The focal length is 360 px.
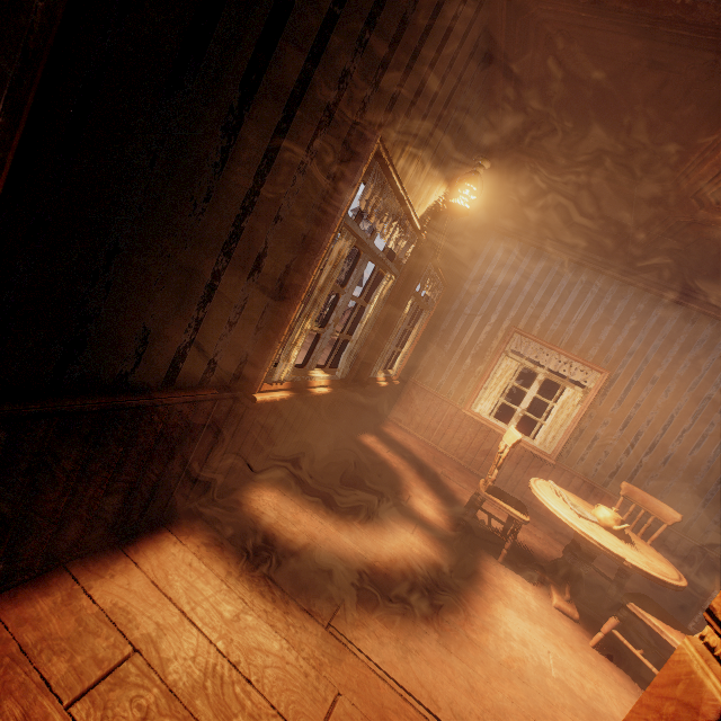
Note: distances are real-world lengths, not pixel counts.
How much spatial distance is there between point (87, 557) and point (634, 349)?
21.9ft

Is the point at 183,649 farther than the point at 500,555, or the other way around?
the point at 500,555

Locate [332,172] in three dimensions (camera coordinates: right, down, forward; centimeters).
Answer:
(-14, -98, 189)

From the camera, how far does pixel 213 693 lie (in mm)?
1419

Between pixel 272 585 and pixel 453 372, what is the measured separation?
491cm

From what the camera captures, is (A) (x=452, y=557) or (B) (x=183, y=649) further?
(A) (x=452, y=557)

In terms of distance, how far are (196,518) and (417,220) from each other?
2.69 meters

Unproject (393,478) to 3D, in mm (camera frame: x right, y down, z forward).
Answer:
(390, 1380, 4227)

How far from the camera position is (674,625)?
9.33 ft

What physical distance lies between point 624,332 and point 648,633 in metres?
3.84

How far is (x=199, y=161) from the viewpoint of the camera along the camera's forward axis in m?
1.25

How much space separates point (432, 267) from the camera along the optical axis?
13.8 feet

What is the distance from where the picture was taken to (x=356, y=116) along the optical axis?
183 centimetres

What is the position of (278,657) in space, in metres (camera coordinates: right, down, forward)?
(-0.38, 1.38, 1.67)

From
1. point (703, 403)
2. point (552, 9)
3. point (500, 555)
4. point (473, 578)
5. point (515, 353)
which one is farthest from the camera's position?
point (515, 353)

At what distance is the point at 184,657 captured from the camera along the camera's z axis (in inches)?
58.4

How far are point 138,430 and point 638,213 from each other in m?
5.19

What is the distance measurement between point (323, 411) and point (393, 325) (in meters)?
1.21

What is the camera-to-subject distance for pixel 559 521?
18.6 ft

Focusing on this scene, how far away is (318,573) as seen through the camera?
2.27m

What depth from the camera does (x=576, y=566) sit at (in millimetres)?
3504

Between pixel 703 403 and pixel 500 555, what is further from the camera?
pixel 703 403

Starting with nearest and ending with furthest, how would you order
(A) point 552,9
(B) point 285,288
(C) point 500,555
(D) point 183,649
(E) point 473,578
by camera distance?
(D) point 183,649, (B) point 285,288, (A) point 552,9, (E) point 473,578, (C) point 500,555
